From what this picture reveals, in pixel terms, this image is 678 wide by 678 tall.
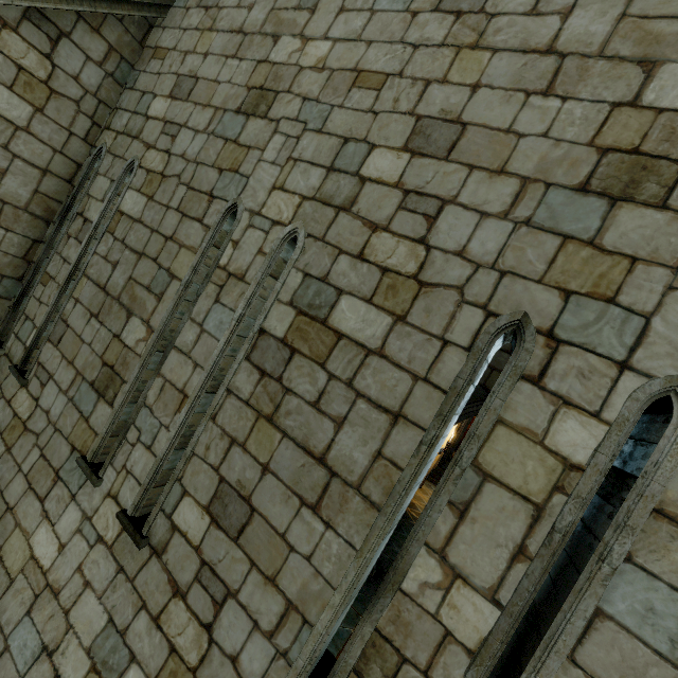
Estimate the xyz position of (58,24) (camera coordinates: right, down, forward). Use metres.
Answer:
(-3.83, -4.29, 4.63)

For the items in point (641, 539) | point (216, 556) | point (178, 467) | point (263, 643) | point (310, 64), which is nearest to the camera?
point (641, 539)

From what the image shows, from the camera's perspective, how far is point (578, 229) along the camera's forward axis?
8.06 ft

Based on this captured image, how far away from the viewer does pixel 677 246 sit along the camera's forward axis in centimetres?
222

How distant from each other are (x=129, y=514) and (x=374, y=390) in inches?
119

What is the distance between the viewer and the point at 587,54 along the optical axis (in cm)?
268

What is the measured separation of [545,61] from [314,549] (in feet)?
14.6

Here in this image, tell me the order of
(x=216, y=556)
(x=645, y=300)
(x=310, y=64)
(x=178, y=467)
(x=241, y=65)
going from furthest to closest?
(x=241, y=65)
(x=310, y=64)
(x=178, y=467)
(x=216, y=556)
(x=645, y=300)

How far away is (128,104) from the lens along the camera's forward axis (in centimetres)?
529

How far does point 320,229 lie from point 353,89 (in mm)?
1569

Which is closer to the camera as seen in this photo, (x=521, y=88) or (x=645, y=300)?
(x=645, y=300)

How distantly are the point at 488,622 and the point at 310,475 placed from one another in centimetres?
157

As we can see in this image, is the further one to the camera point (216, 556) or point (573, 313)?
point (216, 556)

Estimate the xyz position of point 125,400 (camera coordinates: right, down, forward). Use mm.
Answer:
(-2543, 738, 4039)

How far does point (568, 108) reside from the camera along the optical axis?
265 cm

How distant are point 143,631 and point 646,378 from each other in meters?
4.65

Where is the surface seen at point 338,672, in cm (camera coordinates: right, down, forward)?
(0, 247, 252)

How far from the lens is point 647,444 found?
86.9 inches

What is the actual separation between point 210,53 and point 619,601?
23.0 ft

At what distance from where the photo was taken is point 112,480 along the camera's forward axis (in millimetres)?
3844

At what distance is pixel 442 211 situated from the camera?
291 cm

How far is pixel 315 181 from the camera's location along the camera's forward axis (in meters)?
3.52
